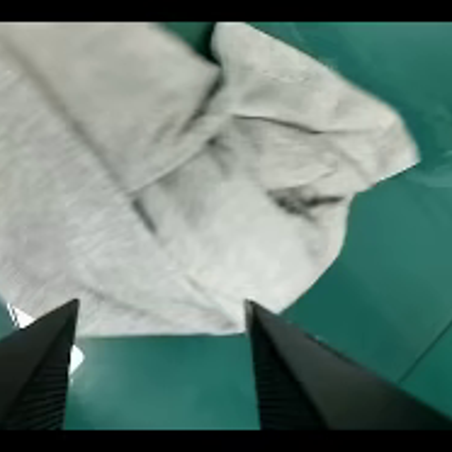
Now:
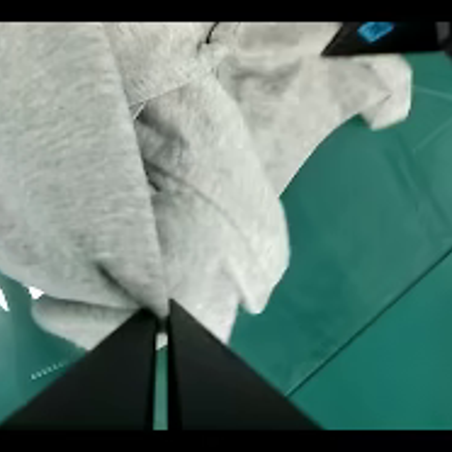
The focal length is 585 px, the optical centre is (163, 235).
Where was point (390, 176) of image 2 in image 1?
[356, 289]
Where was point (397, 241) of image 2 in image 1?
[372, 349]
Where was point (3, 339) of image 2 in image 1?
out of view
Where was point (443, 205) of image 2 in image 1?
[413, 305]
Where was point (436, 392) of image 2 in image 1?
out of view
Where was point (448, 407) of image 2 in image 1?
out of view
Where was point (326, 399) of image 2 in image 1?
out of view
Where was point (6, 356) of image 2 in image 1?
out of view
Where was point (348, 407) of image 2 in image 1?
out of view
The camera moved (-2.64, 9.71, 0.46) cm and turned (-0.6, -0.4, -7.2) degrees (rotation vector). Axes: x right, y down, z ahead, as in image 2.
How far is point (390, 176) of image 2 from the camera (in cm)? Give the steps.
In image 1: (356, 289)
Lens distortion: small
With the camera's turn undone = (356, 289) rotated by (0.6, 0.4, 7.2) degrees = (352, 307)
Disparity in y = 307 − 176 = 131 px
Pixels from centre = 307 − 235 = 72 px
Depth = (focal length × move down − pixels from centre × move ahead) / disparity = (585 × 9.71 − 72 × 0.46) / 131 = (5680.35 − 33.12) / 131 = 5647.23 / 131 = 43.1 cm
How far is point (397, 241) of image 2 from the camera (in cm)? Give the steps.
In image 1: (372, 349)
Lens distortion: small
With the camera's turn undone = (372, 349) rotated by (0.6, 0.4, 7.2) degrees = (361, 368)
Disparity in y = 368 − 241 = 127 px
Pixels from centre = 368 − 235 = 133 px
Depth = (focal length × move down − pixels from centre × move ahead) / disparity = (585 × 9.71 − 133 × 0.46) / 127 = (5680.35 − 61.18) / 127 = 5619.17 / 127 = 44.2 cm
